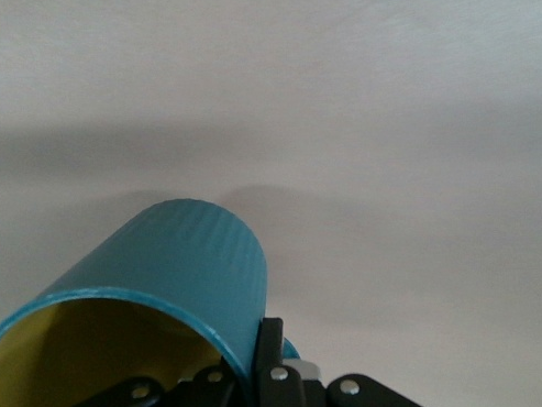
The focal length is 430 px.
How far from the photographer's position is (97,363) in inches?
7.12

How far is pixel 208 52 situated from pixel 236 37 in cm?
1.8

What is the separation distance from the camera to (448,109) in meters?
0.238

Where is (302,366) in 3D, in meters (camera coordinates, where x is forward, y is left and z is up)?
(0.136, -0.010, -0.051)

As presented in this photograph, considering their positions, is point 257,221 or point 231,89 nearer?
point 231,89

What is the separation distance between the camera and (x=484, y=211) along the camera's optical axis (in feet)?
0.836

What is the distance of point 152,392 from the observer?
112 mm

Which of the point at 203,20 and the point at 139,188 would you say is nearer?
the point at 203,20

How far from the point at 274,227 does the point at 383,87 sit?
104 mm

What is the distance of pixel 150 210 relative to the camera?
0.638 ft

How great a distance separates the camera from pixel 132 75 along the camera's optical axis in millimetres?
237

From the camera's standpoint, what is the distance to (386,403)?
10.3 cm

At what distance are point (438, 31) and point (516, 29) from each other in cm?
4.3

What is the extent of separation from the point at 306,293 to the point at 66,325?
147 mm

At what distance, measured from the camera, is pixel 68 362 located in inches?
6.61

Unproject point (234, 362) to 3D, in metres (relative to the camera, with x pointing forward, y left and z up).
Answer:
(0.123, 0.010, -0.045)

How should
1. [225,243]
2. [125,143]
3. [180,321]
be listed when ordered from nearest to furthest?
[225,243], [180,321], [125,143]

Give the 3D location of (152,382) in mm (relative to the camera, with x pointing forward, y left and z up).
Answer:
(117, 32, -48)

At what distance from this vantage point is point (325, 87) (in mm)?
238

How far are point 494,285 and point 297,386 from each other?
0.207 m

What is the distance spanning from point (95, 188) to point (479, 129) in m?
0.230

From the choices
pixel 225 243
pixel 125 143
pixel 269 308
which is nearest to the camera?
pixel 225 243

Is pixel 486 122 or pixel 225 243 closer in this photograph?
pixel 225 243
